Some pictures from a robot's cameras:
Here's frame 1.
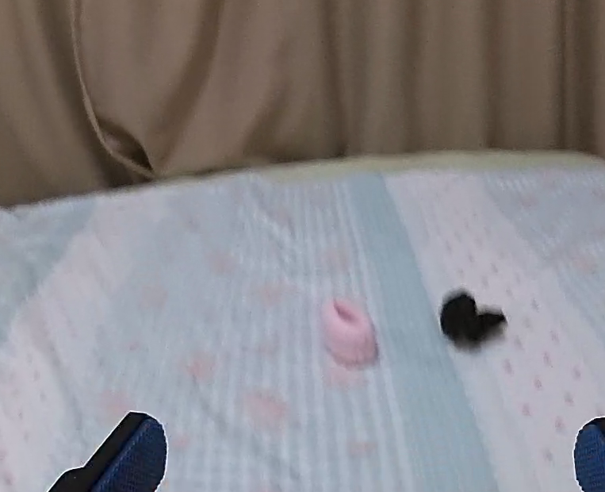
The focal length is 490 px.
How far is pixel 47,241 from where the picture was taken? 83.3 centimetres
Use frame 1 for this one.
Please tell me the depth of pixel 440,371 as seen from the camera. 47.8 centimetres
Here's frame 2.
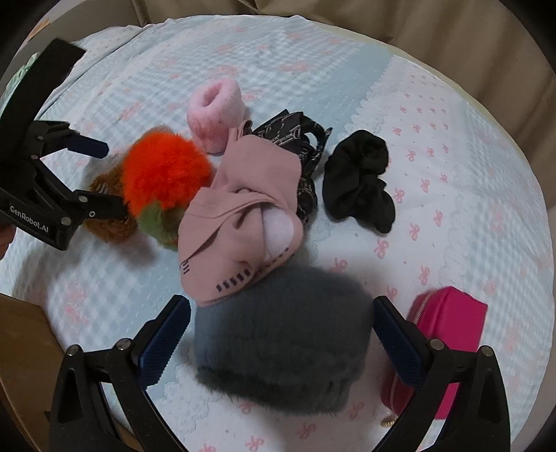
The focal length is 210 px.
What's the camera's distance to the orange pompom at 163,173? 11.8 centimetres
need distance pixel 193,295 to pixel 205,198 5.3 centimetres
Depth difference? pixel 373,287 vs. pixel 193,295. 4.7 centimetres
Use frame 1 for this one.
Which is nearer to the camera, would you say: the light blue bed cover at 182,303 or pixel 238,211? the light blue bed cover at 182,303
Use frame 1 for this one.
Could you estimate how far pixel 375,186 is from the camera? 87.2 centimetres
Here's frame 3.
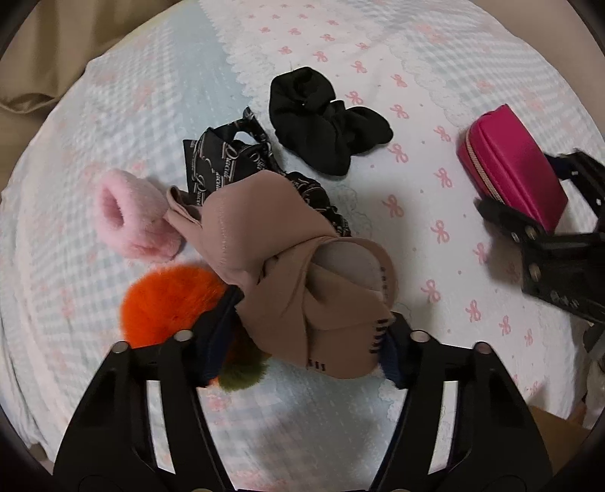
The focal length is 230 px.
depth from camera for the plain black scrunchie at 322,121 12.3 centimetres
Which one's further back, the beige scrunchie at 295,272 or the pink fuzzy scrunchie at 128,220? the pink fuzzy scrunchie
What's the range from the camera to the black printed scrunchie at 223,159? 11.1 centimetres
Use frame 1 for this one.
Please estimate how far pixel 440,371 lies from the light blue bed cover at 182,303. 33.7 centimetres
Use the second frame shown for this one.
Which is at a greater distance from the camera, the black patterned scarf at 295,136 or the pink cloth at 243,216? the black patterned scarf
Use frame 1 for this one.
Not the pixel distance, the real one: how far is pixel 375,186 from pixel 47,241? 61.9 centimetres
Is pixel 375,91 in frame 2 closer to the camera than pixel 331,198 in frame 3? no
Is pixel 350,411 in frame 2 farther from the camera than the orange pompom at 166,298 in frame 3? yes
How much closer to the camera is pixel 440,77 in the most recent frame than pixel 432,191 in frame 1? 68.5 centimetres
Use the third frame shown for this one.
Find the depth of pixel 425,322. 12.2 centimetres
